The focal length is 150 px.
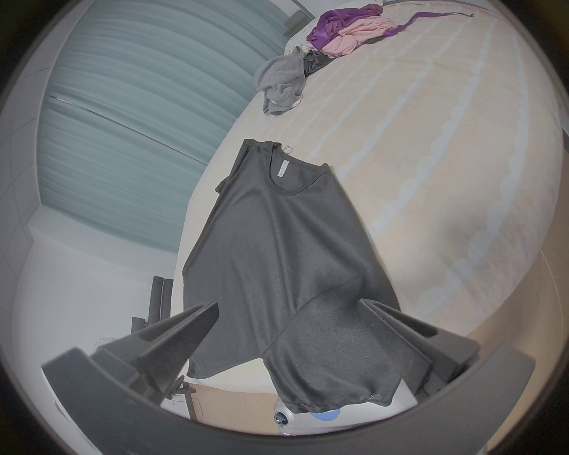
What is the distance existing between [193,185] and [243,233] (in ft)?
5.588

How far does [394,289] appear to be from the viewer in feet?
0.334

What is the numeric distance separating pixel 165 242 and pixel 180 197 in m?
0.947

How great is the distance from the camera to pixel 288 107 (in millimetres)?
339

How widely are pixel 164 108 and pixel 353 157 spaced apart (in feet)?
5.600

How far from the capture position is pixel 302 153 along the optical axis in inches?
9.69

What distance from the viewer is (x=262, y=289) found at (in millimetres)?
207

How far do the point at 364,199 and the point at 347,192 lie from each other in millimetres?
23

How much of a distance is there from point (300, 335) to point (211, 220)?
1.426ft

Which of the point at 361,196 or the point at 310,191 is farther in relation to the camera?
the point at 310,191

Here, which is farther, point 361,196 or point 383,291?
point 361,196

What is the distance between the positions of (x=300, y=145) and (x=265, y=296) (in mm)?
258

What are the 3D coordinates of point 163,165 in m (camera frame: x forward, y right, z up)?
(1.304, -1.287, 0.662)

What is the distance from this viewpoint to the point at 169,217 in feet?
5.870

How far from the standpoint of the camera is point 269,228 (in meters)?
0.238

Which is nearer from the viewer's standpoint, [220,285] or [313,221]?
[313,221]

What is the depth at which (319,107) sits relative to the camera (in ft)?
0.845

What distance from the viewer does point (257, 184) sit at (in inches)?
12.26

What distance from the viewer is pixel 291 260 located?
7.30 inches

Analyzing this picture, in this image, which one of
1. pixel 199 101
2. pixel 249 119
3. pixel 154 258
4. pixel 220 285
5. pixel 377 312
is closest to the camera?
pixel 377 312

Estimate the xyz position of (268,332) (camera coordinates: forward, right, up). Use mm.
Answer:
(173, -20, -134)

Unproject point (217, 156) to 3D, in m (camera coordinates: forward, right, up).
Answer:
(0.942, -0.454, 0.485)

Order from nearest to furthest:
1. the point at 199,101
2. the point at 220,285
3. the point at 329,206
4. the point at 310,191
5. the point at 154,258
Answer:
the point at 329,206, the point at 310,191, the point at 220,285, the point at 199,101, the point at 154,258
